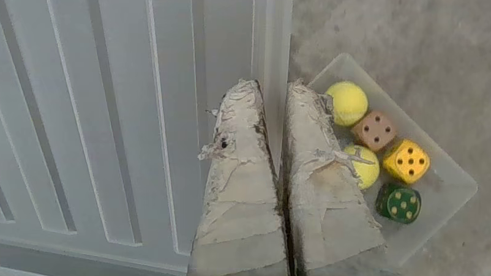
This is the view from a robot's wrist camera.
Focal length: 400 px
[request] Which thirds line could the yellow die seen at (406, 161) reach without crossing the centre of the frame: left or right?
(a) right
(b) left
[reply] (a)
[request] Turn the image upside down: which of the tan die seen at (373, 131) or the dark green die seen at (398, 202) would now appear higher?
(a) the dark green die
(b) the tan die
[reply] (a)
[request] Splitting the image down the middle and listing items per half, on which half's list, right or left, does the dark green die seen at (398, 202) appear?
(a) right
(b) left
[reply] (a)
